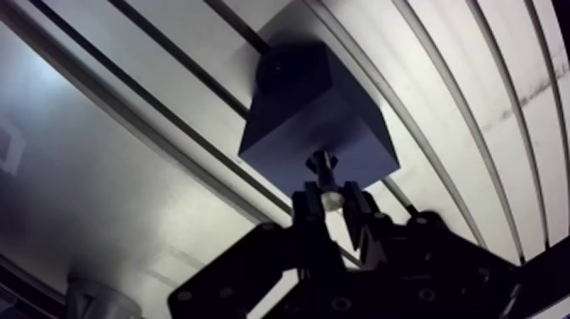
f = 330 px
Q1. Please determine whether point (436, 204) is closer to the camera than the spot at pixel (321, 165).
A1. No

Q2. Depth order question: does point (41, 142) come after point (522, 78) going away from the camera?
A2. Yes

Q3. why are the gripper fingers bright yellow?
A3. they aren't, they're black

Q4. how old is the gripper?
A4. can't tell from the photo

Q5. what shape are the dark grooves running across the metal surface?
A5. long, narrow strips

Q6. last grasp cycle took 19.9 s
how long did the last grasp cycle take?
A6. 19.9 s

